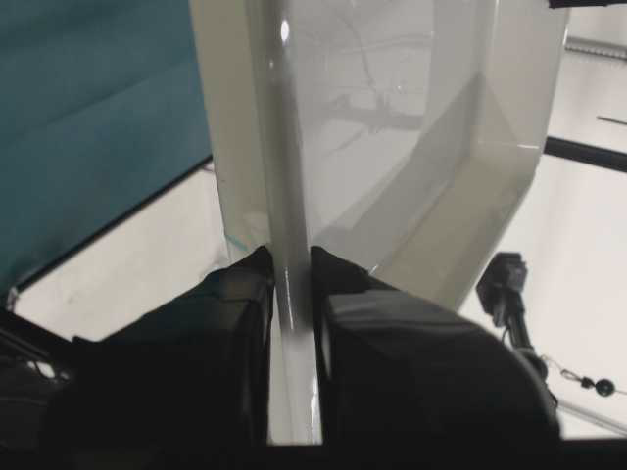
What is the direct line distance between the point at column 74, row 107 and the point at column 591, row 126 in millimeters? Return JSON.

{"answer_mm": 950}

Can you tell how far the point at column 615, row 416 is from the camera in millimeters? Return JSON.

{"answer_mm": 1533}

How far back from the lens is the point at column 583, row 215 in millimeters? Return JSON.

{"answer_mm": 1302}

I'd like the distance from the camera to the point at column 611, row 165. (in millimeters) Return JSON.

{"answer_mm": 955}

